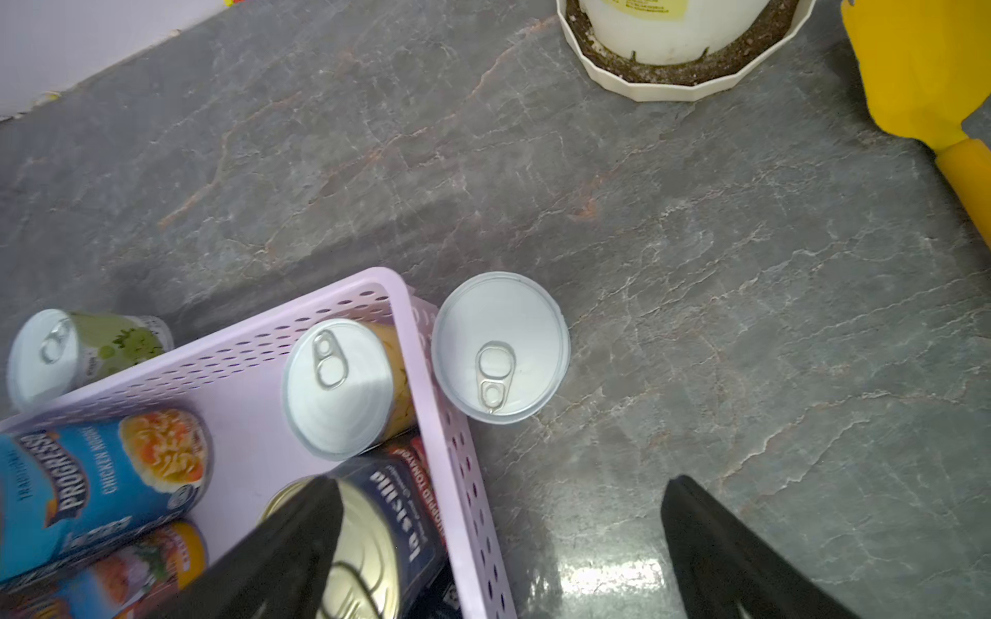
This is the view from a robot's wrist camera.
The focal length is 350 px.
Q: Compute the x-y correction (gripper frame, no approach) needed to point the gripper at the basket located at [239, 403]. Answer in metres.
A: left: 0.214 metres and down: 0.109 metres
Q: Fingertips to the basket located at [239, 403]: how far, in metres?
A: 0.287 metres
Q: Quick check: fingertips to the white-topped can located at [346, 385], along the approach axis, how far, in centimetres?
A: 9.4 centimetres
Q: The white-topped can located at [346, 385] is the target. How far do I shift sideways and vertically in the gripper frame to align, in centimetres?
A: left: 8.7 centimetres and down: 4.0 centimetres
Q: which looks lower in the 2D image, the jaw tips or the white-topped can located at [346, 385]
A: the jaw tips
